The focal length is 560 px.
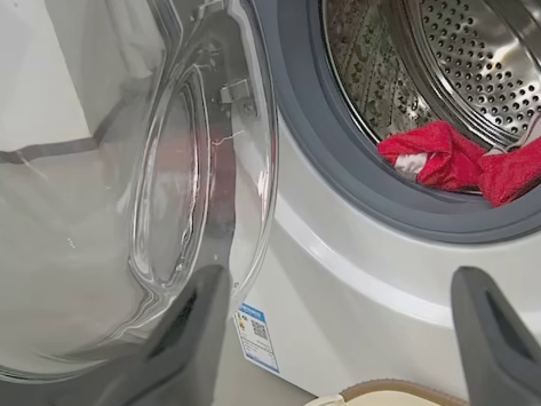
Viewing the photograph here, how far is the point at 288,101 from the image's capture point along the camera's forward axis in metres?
0.547

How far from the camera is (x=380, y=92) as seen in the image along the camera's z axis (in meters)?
0.792

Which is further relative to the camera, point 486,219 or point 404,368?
point 404,368

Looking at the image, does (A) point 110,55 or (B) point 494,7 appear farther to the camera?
(B) point 494,7

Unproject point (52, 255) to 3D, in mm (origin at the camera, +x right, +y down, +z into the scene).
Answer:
(-113, 28, 300)

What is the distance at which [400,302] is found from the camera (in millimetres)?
539

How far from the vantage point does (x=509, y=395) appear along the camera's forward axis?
7.5cm

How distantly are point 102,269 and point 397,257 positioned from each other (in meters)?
0.303

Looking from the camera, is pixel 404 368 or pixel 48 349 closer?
pixel 48 349

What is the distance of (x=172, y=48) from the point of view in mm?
358

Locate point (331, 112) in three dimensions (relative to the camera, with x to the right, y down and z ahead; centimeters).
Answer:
(6.1, -9.2, 58.1)

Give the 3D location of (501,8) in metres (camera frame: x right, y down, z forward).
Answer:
(0.303, -0.257, 0.732)

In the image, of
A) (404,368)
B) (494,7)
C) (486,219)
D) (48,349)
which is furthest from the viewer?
(494,7)

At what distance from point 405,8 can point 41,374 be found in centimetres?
72.4

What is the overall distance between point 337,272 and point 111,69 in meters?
0.334

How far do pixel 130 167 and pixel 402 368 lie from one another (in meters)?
0.374

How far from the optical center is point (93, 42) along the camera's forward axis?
1.041 feet

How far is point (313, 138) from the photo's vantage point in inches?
21.82

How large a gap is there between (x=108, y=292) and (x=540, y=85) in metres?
0.636

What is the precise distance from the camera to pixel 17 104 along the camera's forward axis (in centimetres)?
28.3

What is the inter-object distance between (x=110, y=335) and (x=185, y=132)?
0.135 m

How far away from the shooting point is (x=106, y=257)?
32.6 cm

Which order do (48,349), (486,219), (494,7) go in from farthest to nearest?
(494,7)
(486,219)
(48,349)
